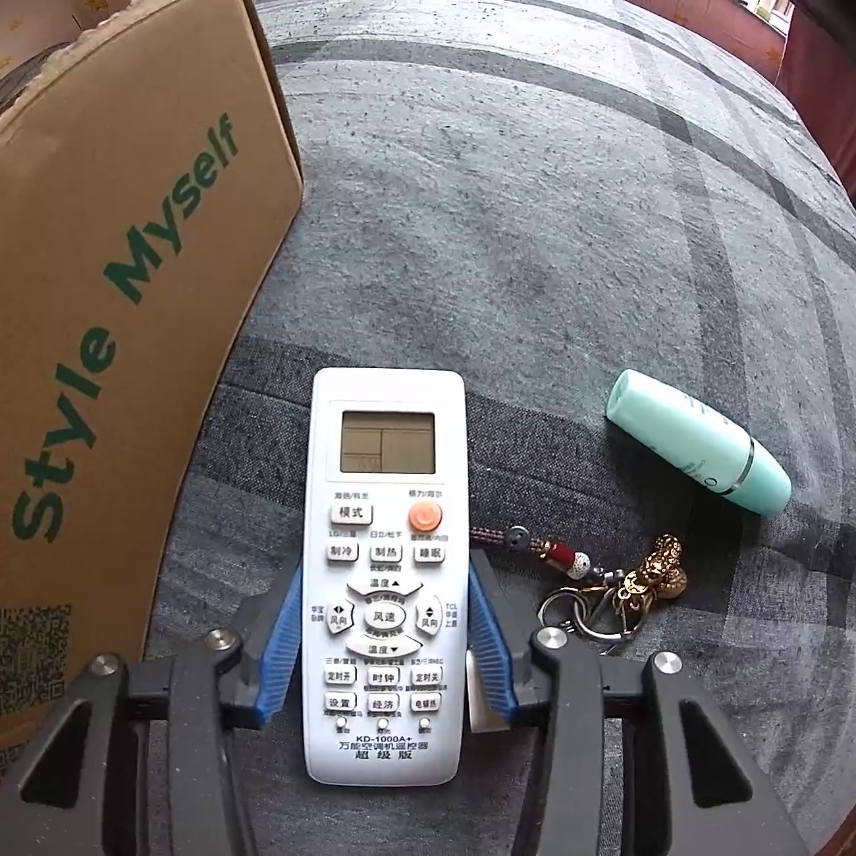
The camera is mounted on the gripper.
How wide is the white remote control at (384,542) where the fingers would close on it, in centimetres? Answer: It's about 4.6 cm across.
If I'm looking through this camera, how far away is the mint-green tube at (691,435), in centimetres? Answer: The depth is 10.6 cm.
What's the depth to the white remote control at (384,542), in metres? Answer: Looks like 0.110 m.
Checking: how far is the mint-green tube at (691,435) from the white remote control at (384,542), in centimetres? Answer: My estimate is 10.6 cm.
